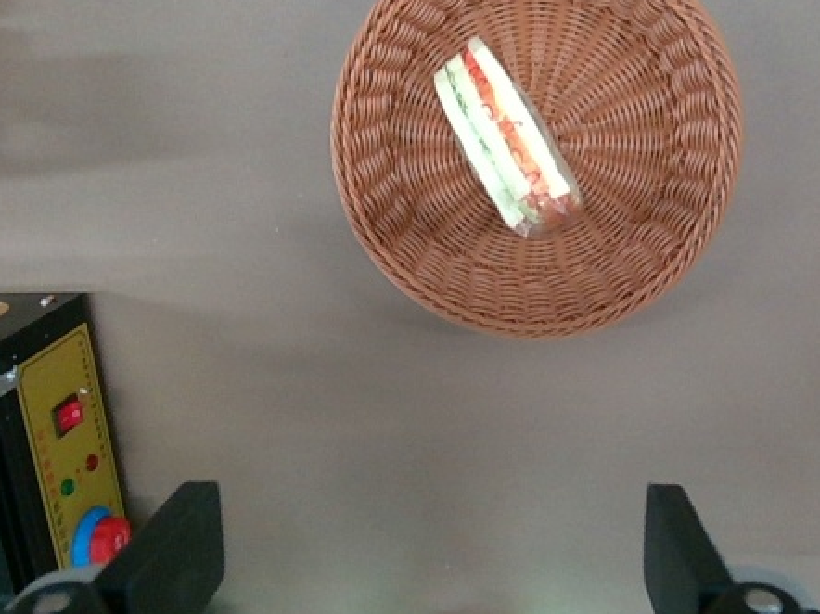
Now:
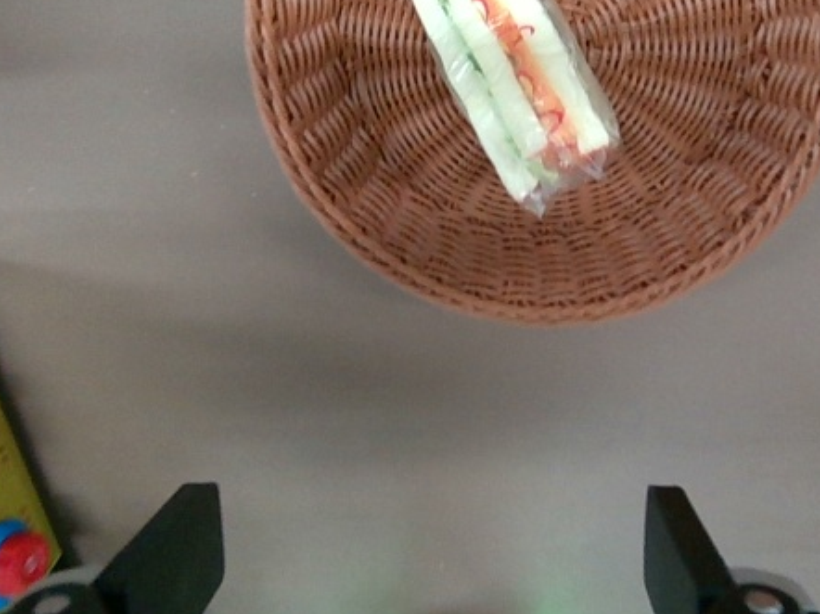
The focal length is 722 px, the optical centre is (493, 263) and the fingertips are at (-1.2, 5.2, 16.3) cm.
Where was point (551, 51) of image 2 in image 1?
[533, 136]
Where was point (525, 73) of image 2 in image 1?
[516, 149]
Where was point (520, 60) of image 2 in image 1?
[513, 142]
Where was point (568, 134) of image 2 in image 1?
[544, 185]
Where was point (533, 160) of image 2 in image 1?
[521, 202]
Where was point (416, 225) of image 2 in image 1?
[438, 265]
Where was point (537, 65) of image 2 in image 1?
[523, 144]
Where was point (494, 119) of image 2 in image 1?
[496, 178]
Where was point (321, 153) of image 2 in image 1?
[375, 210]
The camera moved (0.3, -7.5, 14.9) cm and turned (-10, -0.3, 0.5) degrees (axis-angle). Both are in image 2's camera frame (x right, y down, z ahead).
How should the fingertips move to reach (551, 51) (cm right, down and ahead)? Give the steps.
Same point in image 1: (533, 136)
Lens distortion: small
With the camera's turn undone = (533, 136) rotated by (10, 0.3, -0.5) degrees = (537, 0)
Shift in y = 0 - 51 = -51 px
Pixels from centre = 0 - 263 = -263 px
Depth = (focal length · move down - pixels from centre · move ahead) / shift = (722 · (-7.5) - (-263) · 14.9) / (-51) = (-5415 - (-3918.7)) / (-51) = -1496.3 / (-51) = 29.3 cm
Right of the camera = (x - centre x) · depth / focal length = (551 - 493) · 29.3 / 722 = 2.4 cm
Down from the camera = (y - centre y) · depth / focal length = (51 - 263) · 29.3 / 722 = -8.6 cm
Offset = (right, down, depth) - fingertips = (2.4, -8.6, 29.3) - (-1.2, 5.2, 16.3) = (3.6, -13.8, 13.0) cm
Would closing now pinch that exact spot? no
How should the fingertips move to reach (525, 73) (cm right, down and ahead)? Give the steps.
Same point in image 1: (516, 149)
Lens distortion: small
With the camera's turn undone = (516, 149) rotated by (10, 0.3, -0.5) degrees = (519, 15)
Shift in y = 15 - 73 = -58 px
Pixels from centre = 15 - 263 = -248 px
Depth = (focal length · move down - pixels from centre · move ahead) / shift = (722 · (-7.5) - (-248) · 14.9) / (-58) = (-5415 - (-3695.2)) / (-58) = -1719.8 / (-58) = 29.7 cm
Right of the camera = (x - centre x) · depth / focal length = (525 - 493) · 29.7 / 722 = 1.3 cm
Down from the camera = (y - centre y) · depth / focal length = (73 - 263) · 29.7 / 722 = -7.8 cm
Offset = (right, down, depth) - fingertips = (1.3, -7.8, 29.7) - (-1.2, 5.2, 16.3) = (2.5, -13.0, 13.4) cm
Would closing now pinch that exact spot? no
